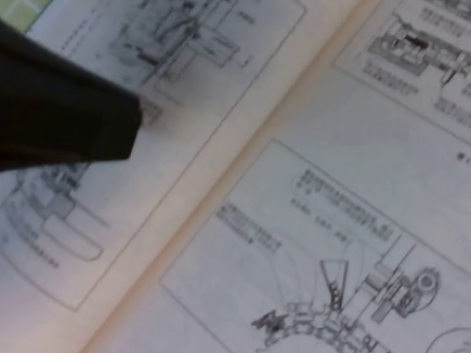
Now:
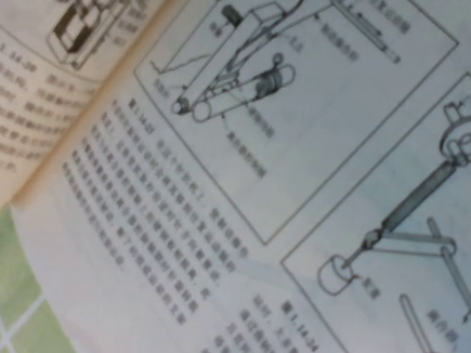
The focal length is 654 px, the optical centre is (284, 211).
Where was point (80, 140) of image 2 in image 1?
[121, 329]
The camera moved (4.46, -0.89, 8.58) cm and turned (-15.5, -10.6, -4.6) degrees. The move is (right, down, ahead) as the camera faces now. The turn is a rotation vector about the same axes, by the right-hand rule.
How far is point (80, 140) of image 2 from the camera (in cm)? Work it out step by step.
Same point in image 1: (121, 329)
Lens distortion: small
Without the rotation = (121, 329) rotated by (15.5, 10.6, 4.6) degrees = (245, 141)
Shift in x = 245 − 80 = 165 px
Pixels from centre = 245 − 284 = -39 px
Depth = (focal length × move right − pixels from centre × move ahead) ÷ shift = (654 × 4.46 − (-39) × 8.58) ÷ 165 = (2916.84 − (-334.62)) ÷ 165 = 3251.46 ÷ 165 = 19.7 cm
